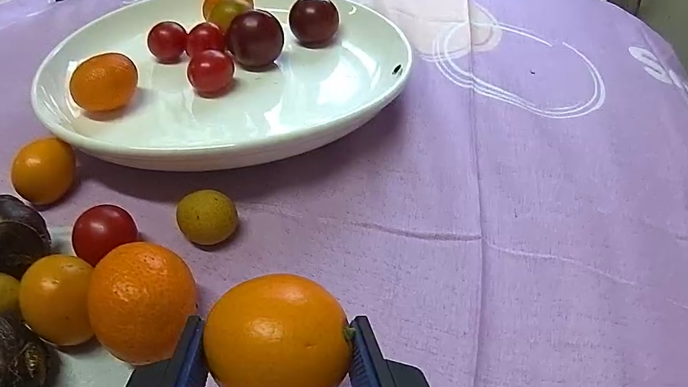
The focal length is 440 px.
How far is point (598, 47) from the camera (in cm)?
32.8
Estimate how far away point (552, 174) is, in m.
0.223
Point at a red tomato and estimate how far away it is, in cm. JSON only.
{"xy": [103, 228], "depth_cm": 18.1}
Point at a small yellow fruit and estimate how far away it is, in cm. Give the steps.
Location: (206, 215)
Edge pixels: (176, 218), (238, 218)
Size in pixels = 238 - 176 = 62 px
Real size: about 2.8 cm
Distance = focal length * real size / size in pixels = 440 * 2.8 / 62 = 19.9 cm
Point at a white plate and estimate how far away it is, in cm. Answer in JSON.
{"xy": [282, 111], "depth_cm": 26.3}
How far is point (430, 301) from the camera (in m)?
0.178
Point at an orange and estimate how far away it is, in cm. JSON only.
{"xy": [278, 351], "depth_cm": 9.9}
